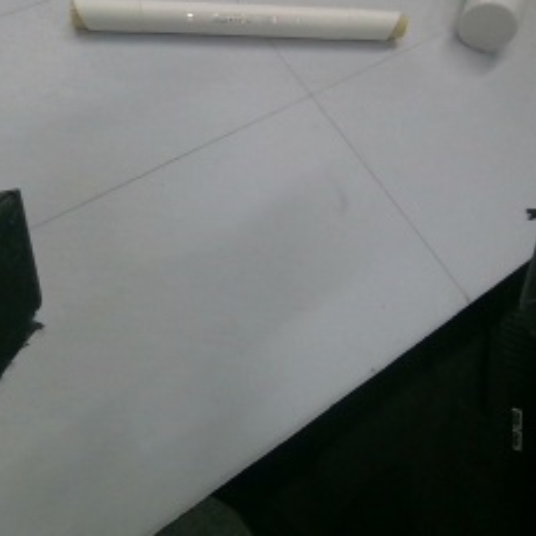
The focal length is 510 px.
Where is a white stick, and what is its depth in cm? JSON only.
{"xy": [100, 15], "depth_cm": 20.6}
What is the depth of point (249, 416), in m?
0.165
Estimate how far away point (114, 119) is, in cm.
19.7
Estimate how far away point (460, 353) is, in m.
0.248
